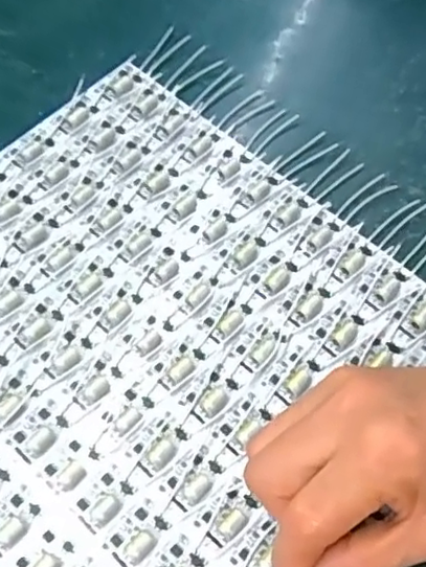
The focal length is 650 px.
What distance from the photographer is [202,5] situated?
0.44 m

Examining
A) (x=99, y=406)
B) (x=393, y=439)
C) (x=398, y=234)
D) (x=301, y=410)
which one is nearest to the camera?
(x=393, y=439)

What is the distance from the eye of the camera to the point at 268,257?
346mm

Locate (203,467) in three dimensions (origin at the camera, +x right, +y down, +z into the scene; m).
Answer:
(-0.004, 0.085, 0.293)

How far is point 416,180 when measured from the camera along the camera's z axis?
37.1 cm

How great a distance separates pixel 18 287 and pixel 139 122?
12.6 centimetres

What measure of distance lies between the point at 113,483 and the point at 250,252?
13.8 centimetres

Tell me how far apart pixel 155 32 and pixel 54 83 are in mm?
74

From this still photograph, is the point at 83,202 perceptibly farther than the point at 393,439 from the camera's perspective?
Yes

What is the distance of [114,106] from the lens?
1.317ft

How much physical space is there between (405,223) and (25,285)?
207 mm

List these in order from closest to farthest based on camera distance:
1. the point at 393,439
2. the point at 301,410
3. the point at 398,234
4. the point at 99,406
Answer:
1. the point at 393,439
2. the point at 301,410
3. the point at 99,406
4. the point at 398,234

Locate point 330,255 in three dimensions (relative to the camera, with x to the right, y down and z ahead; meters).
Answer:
(0.063, -0.014, 0.347)

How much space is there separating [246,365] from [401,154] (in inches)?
6.31

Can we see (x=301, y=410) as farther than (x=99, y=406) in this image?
No

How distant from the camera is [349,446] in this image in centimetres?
22.3

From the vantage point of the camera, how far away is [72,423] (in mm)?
304

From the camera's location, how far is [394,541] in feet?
0.77

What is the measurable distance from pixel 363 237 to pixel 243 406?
0.379ft

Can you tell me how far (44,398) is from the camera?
1.018ft

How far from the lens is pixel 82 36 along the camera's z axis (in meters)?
0.43

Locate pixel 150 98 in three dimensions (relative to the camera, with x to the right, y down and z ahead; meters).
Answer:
(-0.038, -0.111, 0.402)
